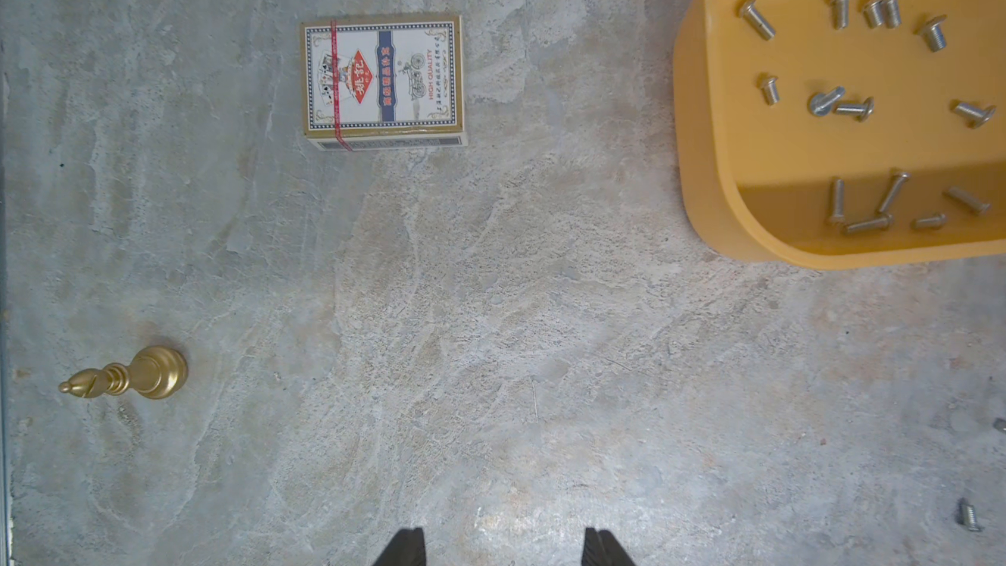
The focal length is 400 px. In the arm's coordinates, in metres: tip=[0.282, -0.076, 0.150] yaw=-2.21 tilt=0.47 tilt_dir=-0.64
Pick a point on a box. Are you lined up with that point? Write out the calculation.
Box: pixel (384, 67)
Spot straight below the gripper: (507, 409)
Error right in the image ≈ -0.064 m
Error up in the image ≈ 0.175 m
Image right, in the arm's axes = (cos(yaw), sin(yaw)) = (cos(-2.21), sin(-2.21)) = (-0.597, -0.803)
Image up, in the arm's axes = (-sin(yaw), cos(yaw)) = (0.803, -0.597)
Move = error right * image right + error up * image up = -0.064 * (-0.597, -0.803) + 0.175 * (0.803, -0.597) = (0.179, -0.053) m
Target = tip + move = (0.282, -0.076) + (0.179, -0.053) = (0.461, -0.129) m
Distance to move = sqrt(0.179^2 + (-0.053)^2) = 0.187 m
Lined up (within 0.02 m)? 0.187 >= 0.02, so no
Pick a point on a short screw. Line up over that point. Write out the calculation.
Short screw: pixel (749, 12)
Spot straight below the gripper: (507, 409)
Error right in the image ≈ 0.134 m
Error up in the image ≈ 0.205 m
Image right, in the arm's axes = (cos(yaw), sin(yaw)) = (cos(-2.21), sin(-2.21)) = (-0.597, -0.803)
Image up, in the arm's axes = (-sin(yaw), cos(yaw)) = (0.803, -0.597)
Move = error right * image right + error up * image up = 0.134 * (-0.597, -0.803) + 0.205 * (0.803, -0.597) = (0.085, -0.230) m
Target = tip + move = (0.282, -0.076) + (0.085, -0.230) = (0.367, -0.306) m
Distance to move = sqrt(0.085^2 + (-0.230)^2) = 0.245 m
Lined up before the move (within 0.02 m)? 0.245 >= 0.02, so no
